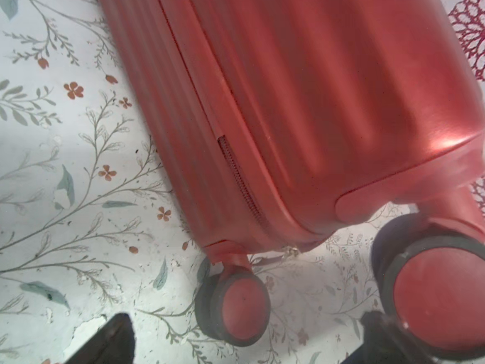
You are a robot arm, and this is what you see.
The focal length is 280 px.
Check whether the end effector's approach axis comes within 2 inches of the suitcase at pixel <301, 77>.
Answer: no
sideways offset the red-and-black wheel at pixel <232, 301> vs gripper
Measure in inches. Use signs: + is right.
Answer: -0.8
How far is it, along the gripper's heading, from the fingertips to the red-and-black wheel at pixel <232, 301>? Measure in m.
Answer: 0.095
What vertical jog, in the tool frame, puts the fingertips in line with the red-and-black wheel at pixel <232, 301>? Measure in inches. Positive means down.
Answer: 4.1
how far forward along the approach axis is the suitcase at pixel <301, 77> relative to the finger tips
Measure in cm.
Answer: 8.8
